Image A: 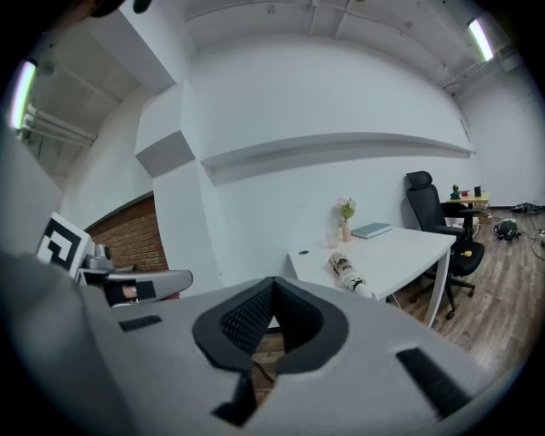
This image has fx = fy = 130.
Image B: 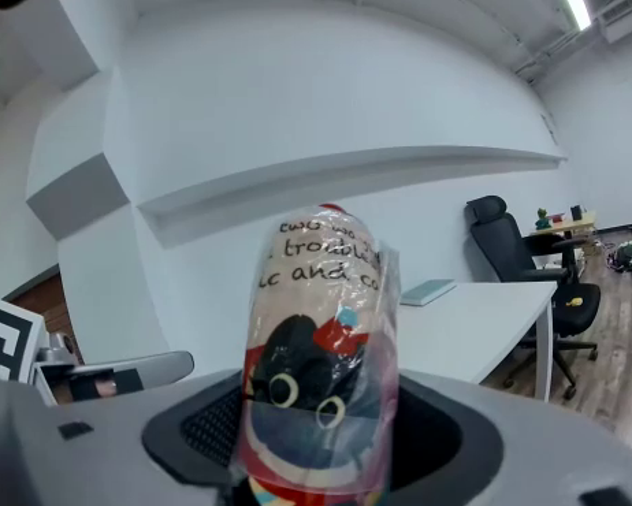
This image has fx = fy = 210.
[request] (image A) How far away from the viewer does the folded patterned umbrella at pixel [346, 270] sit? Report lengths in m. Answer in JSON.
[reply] {"result_m": 0.388}
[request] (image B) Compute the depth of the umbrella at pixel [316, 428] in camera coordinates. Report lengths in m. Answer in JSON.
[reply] {"result_m": 0.059}
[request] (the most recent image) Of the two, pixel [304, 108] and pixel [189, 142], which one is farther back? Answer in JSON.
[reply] {"result": "pixel [304, 108]"}
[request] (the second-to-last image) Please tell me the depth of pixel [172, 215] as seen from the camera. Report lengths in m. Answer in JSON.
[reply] {"result_m": 0.719}
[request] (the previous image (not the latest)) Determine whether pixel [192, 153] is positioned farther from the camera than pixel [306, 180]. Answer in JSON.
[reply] {"result": false}
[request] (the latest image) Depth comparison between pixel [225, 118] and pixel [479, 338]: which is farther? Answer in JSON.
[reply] {"result": "pixel [225, 118]"}
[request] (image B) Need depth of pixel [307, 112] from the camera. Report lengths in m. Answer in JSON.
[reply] {"result_m": 0.841}
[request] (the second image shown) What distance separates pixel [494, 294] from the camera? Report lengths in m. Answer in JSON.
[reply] {"result_m": 0.625}
